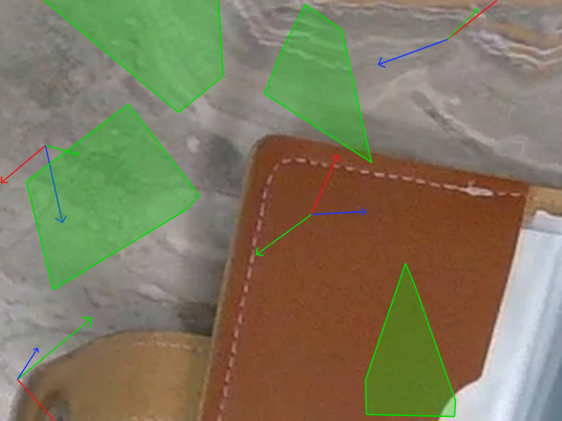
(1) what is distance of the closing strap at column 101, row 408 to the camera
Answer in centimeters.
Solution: 15.7 cm.
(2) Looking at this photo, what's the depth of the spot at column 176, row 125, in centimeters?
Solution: 15.3 cm.
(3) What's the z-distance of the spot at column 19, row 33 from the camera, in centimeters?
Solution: 14.4 cm.
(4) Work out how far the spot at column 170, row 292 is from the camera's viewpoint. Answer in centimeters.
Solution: 15.9 cm.
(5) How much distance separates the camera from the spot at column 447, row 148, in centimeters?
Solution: 16.6 cm.
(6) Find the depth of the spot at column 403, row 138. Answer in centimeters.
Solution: 16.3 cm.
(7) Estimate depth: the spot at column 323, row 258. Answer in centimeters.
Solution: 15.2 cm.
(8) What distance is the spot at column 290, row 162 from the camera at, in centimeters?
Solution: 15.0 cm.
